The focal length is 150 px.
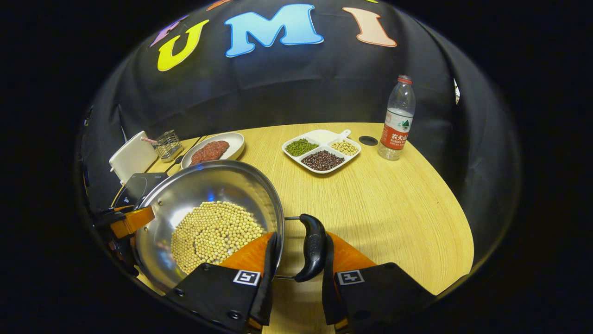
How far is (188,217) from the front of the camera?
8.50 inches

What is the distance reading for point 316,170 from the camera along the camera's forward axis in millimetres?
295

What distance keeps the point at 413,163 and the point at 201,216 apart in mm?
484

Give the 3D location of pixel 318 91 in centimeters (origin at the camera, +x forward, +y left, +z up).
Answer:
(46.7, -7.5, 32.5)

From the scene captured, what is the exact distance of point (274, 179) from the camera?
0.307m

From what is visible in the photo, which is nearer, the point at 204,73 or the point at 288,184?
the point at 288,184

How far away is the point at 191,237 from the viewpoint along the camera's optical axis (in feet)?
0.596

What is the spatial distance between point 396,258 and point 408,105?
1.016 feet

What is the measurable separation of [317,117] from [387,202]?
1.452 feet

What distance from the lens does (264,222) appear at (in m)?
0.193

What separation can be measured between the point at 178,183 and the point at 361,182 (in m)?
0.359

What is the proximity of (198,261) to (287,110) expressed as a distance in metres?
0.575

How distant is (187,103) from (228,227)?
0.653m

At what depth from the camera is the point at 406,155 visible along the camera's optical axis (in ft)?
1.051

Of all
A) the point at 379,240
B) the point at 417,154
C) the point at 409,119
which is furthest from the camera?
the point at 417,154

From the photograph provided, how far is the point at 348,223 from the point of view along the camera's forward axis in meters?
0.202

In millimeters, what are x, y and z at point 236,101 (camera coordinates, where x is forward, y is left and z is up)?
(493, 243, 310)

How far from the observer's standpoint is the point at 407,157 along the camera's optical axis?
0.314 m

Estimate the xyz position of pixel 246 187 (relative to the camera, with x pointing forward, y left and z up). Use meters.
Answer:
(0.219, 0.078, -0.030)

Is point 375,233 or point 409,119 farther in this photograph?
point 409,119

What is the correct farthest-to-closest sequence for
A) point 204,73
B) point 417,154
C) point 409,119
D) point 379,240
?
point 204,73 → point 417,154 → point 409,119 → point 379,240

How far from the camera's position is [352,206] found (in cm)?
22.8

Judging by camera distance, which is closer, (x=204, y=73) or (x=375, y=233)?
(x=375, y=233)
